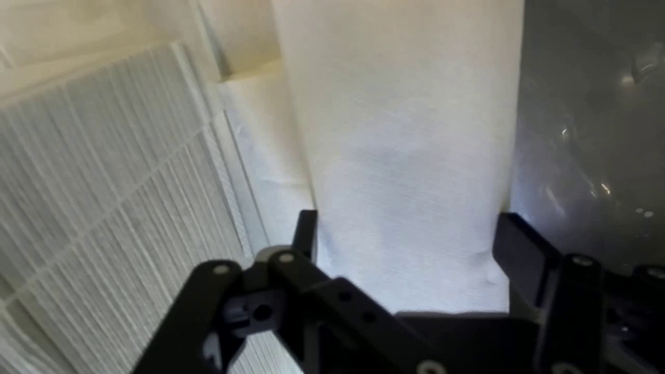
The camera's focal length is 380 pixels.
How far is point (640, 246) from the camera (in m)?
0.360
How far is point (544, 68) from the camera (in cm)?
28.8
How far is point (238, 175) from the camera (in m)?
0.170
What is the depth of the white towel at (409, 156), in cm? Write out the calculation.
Physical size ≈ 7.8 cm
Edges: (307, 156), (511, 156)
Size in the image = 511 - 307 = 204 px
Depth = focal length * physical size / size in the image = 380 * 7.8 / 204 = 14.5 cm
